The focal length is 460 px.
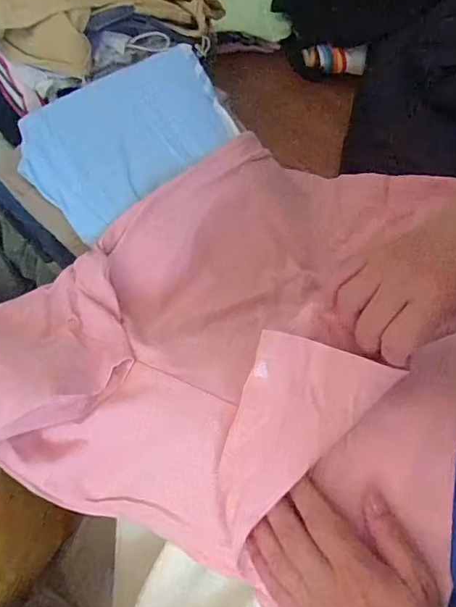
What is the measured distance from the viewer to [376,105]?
827mm

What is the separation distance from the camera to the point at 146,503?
40.4 centimetres

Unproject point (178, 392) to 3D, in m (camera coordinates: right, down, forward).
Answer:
(-0.037, 0.067, 0.362)

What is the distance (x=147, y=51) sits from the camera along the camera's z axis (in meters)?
0.544

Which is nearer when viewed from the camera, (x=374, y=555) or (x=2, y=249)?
(x=374, y=555)

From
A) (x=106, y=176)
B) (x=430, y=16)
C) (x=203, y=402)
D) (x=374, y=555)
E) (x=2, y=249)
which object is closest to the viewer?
(x=374, y=555)

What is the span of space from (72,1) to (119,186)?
8.95 inches

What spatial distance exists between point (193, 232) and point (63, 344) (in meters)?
0.163

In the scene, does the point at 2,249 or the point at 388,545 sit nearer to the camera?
the point at 388,545

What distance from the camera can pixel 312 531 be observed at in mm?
311

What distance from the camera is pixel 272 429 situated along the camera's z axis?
1.091ft

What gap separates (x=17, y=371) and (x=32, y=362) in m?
0.012

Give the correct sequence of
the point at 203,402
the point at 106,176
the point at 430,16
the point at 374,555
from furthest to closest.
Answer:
the point at 430,16
the point at 106,176
the point at 203,402
the point at 374,555

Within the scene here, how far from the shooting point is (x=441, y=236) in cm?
31.9

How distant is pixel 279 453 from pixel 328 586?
0.268ft

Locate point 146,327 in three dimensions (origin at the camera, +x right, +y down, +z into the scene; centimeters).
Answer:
(-7.4, 2.1, 42.6)

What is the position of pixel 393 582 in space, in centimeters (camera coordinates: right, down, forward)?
(10.1, 16.9, 29.2)

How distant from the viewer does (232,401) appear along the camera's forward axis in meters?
0.353

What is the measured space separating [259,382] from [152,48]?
436 mm

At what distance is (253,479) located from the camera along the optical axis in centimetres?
32.7

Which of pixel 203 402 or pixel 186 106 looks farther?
pixel 186 106

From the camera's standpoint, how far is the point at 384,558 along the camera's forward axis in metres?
0.303

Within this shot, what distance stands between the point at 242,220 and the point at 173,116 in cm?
13.9
